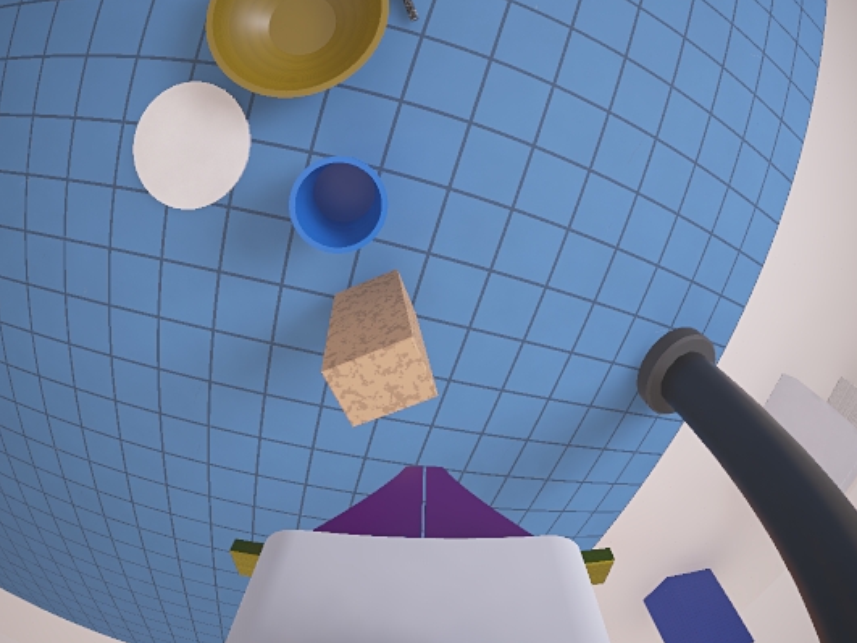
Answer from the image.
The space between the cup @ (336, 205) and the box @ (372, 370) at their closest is 3.8 cm.
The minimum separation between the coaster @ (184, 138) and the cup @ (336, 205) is 4.6 cm.
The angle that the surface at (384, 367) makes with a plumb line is 90°.
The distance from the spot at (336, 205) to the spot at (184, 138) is 11.8 cm.
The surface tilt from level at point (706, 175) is 0°.
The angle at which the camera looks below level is 65°.
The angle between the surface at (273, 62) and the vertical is 52°.
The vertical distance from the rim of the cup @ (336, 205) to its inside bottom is 6.1 cm.
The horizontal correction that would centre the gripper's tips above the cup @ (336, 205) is 8.6 cm.
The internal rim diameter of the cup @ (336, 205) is 4.6 cm.
